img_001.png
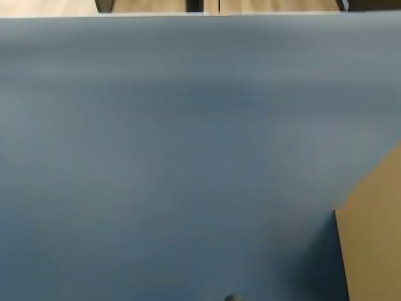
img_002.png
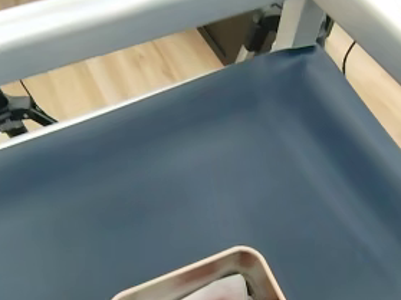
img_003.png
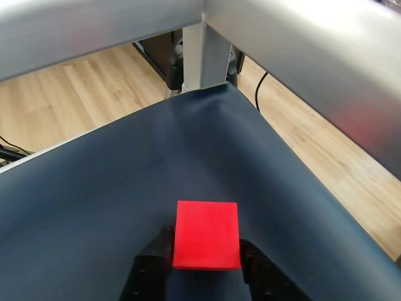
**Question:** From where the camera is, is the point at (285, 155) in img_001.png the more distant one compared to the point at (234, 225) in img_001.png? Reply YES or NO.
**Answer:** YES.

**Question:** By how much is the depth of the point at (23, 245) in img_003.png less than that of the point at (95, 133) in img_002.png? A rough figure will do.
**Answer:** 4in.

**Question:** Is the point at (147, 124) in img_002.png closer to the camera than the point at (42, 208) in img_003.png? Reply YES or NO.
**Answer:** NO.

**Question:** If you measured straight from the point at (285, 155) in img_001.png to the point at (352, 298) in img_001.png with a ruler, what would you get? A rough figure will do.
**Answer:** 5in.

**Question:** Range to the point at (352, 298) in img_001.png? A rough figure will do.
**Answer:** 8in.

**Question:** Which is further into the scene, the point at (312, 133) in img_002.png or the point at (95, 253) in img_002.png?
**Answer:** The point at (312, 133) in img_002.png.

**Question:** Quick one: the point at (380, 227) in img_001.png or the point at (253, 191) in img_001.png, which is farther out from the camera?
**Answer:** The point at (253, 191) in img_001.png.

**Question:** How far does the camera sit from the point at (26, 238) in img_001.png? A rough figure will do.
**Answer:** 9in.

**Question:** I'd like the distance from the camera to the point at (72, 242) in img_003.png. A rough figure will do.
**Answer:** 6in.

